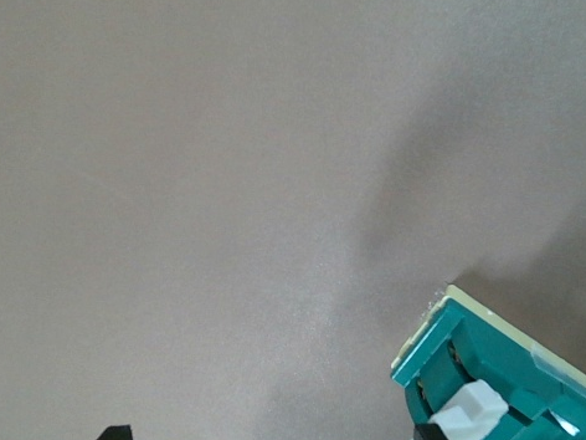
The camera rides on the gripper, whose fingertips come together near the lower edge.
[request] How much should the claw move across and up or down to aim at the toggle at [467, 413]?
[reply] 2.6 inches right, 0.2 inches up.
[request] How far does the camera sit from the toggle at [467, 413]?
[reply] Approx. 6.5 inches.
